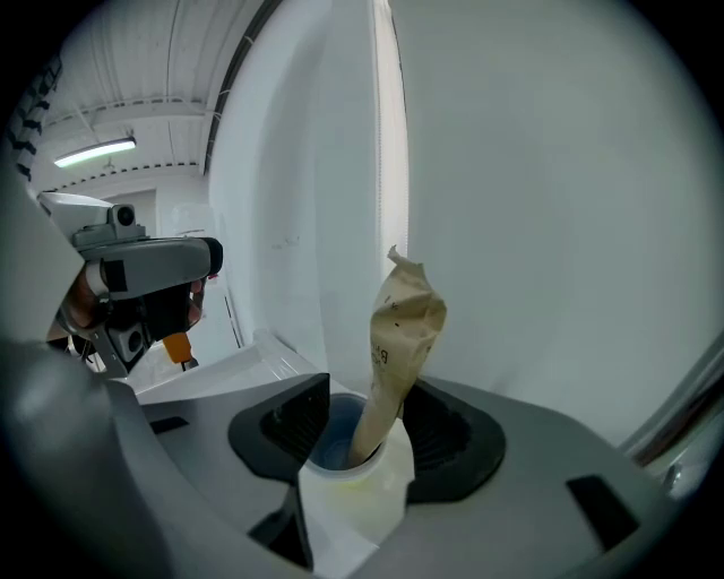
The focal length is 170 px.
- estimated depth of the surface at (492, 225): 18.6 centimetres
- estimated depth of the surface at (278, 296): 30.6 centimetres
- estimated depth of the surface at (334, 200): 19.6 centimetres
